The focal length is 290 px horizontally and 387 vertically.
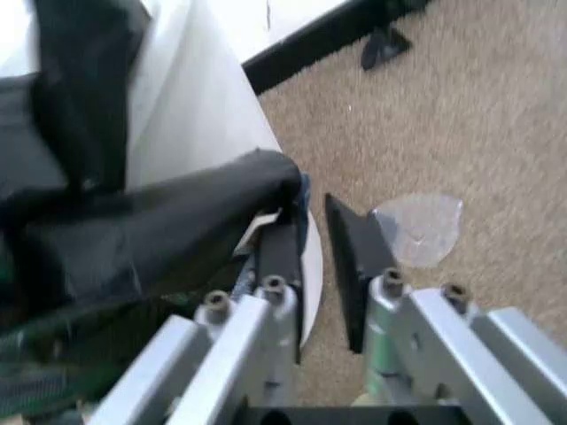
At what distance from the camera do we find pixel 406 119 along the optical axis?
1.169 feet

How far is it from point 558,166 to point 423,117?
130 mm

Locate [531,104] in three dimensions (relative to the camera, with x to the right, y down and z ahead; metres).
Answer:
(0.258, -0.083, 0.291)

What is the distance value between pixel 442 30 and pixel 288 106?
22.4 centimetres

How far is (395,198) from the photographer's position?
324 millimetres

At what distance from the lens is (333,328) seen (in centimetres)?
31.2

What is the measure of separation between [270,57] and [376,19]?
162 millimetres

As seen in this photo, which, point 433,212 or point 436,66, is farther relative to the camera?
point 436,66

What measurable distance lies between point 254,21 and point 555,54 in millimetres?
356

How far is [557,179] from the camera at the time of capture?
0.259 m

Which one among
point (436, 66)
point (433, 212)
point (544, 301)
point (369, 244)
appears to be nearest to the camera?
point (369, 244)

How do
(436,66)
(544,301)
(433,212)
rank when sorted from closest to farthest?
(544,301), (433,212), (436,66)

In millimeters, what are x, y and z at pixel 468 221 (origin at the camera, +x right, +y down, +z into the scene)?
(186, 6, 280)

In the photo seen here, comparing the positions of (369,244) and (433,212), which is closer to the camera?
(369,244)

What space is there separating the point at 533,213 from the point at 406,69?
199mm

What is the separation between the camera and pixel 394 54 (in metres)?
0.395

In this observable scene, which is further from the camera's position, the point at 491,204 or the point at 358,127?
the point at 358,127

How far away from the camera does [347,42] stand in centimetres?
43.4

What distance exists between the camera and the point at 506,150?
0.288 m

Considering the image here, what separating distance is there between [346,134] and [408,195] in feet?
0.369

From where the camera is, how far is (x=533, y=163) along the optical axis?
27.2 centimetres

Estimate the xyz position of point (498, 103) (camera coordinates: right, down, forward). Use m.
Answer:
(0.238, -0.090, 0.308)

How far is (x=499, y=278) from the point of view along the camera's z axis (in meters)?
0.252
